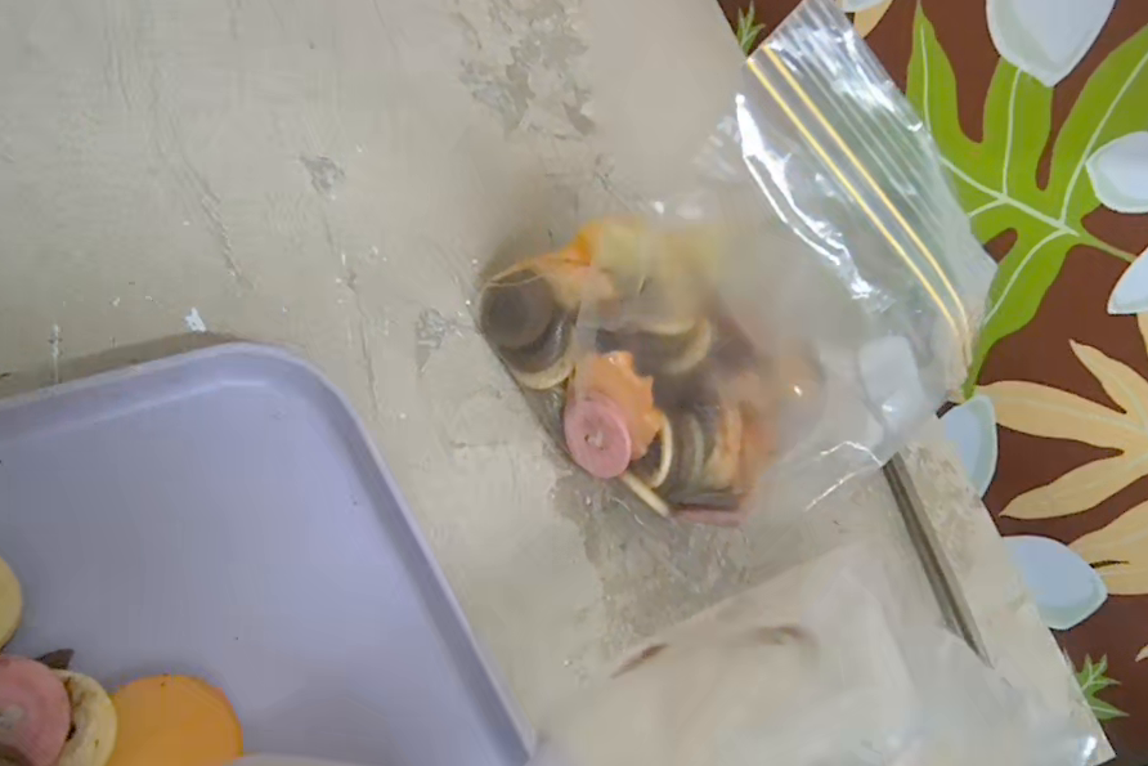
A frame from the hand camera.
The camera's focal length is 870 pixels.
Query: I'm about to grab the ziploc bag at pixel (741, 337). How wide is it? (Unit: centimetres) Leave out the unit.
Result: 16.9
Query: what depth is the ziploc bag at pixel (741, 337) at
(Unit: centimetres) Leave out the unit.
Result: 32.6
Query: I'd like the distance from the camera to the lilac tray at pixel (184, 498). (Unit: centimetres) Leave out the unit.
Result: 26.4
